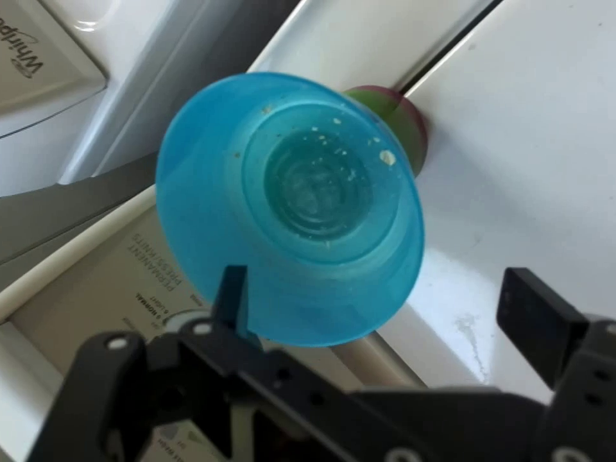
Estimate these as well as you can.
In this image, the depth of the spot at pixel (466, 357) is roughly 0.361 meters.
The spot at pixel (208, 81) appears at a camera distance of 0.489 meters.
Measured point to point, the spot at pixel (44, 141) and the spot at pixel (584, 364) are 0.407 meters apart.
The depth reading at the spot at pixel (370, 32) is 0.293 meters.
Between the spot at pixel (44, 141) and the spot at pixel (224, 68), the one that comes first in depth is the spot at pixel (44, 141).
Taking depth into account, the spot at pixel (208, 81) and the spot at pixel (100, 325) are 0.286 meters apart.
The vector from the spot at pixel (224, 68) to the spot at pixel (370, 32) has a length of 0.241 meters.
